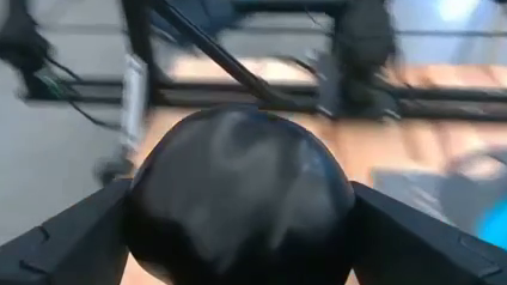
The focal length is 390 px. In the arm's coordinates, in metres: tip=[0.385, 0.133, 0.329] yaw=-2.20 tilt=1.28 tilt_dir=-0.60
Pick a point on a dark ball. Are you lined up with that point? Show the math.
Dark ball: at (238, 214)
Spot straight below the gripper: (244, 194)
Error right in the picture ≈ -0.002 m
Error up in the picture ≈ -0.024 m
Picture right, in the arm's axes = (cos(yaw), sin(yaw)) = (cos(-2.20), sin(-2.20)) = (-0.589, -0.808)
Picture up, in the arm's axes = (-sin(yaw), cos(yaw)) = (0.808, -0.589)
Move = error right × picture right + error up × picture up = -0.002 × (-0.589, -0.808) + (-0.024) × (0.808, -0.589) = (-0.018, 0.016) m
Goal = tip + move = (0.385, 0.133) + (-0.018, 0.016) = (0.367, 0.149) m
Length of the move = √((-0.018)² + 0.016²) = 0.024 m
Lined up (within 0.02 m)? 0.024 ≥ 0.02, so no
